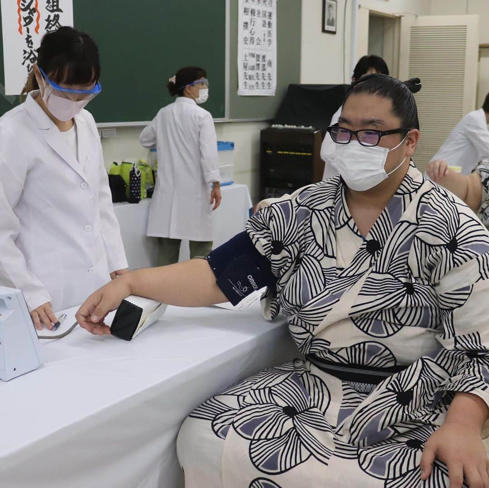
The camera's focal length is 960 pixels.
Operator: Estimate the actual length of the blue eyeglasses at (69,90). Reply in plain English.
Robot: The longest side of the blue eyeglasses at (69,90) is approximately 0.15m.
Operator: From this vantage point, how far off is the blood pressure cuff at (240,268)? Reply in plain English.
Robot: The distance from the camera to the blood pressure cuff at (240,268) is 2.29m.
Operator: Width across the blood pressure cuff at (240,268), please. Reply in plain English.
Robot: The blood pressure cuff at (240,268) is approximately 0.13m in width.
